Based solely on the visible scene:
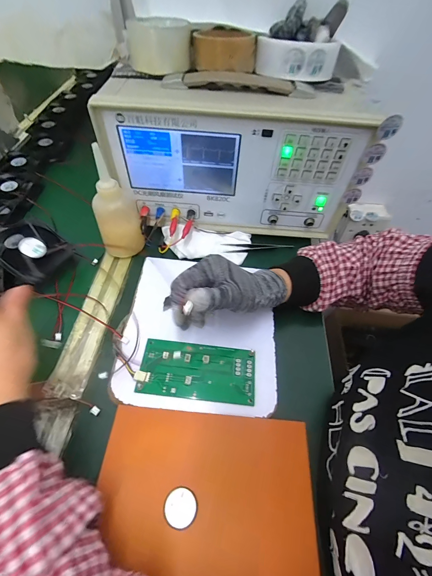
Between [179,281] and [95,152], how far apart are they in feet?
0.630

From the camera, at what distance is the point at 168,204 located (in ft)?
1.424

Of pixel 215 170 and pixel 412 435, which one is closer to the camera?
pixel 412 435

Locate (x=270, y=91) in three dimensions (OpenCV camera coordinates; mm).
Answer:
(70, -249, 343)

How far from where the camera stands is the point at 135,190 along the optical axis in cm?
41.4

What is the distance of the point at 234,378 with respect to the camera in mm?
317

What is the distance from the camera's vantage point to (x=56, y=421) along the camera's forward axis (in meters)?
0.298

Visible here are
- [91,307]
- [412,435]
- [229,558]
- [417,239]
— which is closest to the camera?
[412,435]

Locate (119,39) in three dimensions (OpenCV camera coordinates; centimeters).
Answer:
(-14.3, -37.1, 40.3)

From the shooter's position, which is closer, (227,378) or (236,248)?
(227,378)

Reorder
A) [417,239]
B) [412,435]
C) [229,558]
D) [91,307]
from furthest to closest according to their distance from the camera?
1. [91,307]
2. [417,239]
3. [229,558]
4. [412,435]

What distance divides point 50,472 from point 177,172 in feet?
1.201

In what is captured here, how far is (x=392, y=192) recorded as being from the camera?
1.929 feet

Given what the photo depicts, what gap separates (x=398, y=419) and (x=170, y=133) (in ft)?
1.277

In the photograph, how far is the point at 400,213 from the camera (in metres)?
0.632

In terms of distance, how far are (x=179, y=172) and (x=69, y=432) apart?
354 millimetres

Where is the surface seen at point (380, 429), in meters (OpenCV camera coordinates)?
(0.141, 0.121, 0.231)

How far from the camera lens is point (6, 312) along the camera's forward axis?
270 millimetres

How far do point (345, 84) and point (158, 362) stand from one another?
44.4 centimetres

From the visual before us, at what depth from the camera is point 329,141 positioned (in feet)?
1.107

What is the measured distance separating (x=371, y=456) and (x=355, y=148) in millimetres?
341

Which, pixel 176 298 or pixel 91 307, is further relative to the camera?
pixel 91 307

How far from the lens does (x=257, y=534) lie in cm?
24.8
